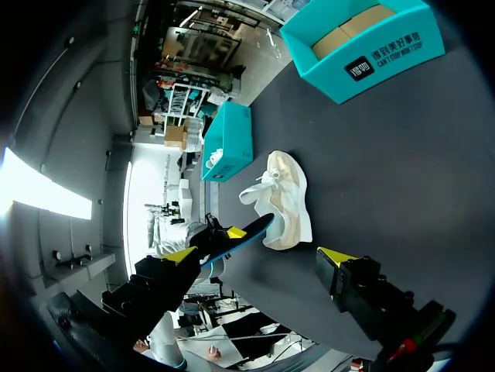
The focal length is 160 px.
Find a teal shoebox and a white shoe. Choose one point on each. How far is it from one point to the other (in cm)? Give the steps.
Teal shoebox: pixel (229, 132), depth ~ 64.7 cm
White shoe: pixel (281, 191), depth ~ 39.6 cm
Offset across the image ~ 30.7 cm
Depth offset = 64.7 - 39.6 = 25.1 cm
Total distance = sqrt(offset across the image**2 + depth offset**2) = sqrt(30.7**2 + 25.1**2) = 39.7 cm
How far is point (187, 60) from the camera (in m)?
2.446
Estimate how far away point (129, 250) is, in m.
3.417
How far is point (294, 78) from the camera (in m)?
0.475
